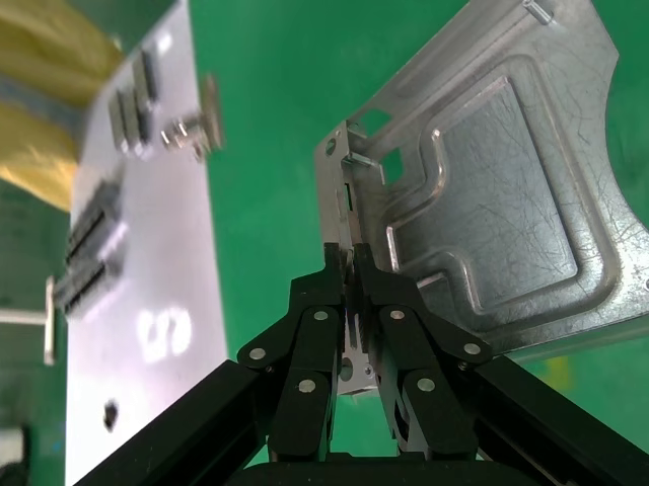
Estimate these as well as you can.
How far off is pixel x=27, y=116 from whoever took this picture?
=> around 752 millimeters
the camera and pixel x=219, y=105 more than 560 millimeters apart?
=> no
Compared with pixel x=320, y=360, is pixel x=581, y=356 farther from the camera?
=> yes
